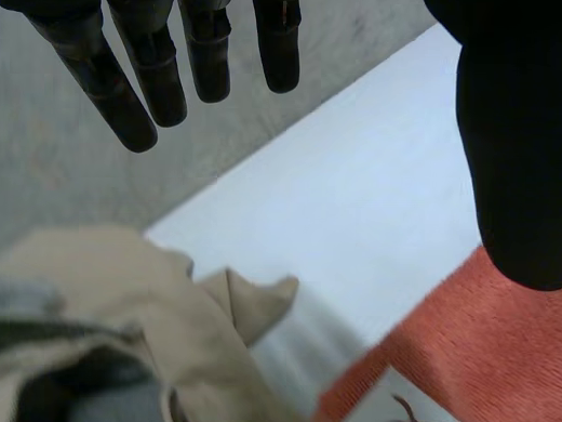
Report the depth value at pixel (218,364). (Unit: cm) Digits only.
27.0
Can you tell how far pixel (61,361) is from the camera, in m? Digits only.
0.164
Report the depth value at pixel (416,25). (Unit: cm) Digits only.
75.1
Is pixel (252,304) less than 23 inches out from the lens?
Yes.
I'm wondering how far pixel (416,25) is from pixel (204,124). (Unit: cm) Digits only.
41.5
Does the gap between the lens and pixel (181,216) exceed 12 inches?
Yes.
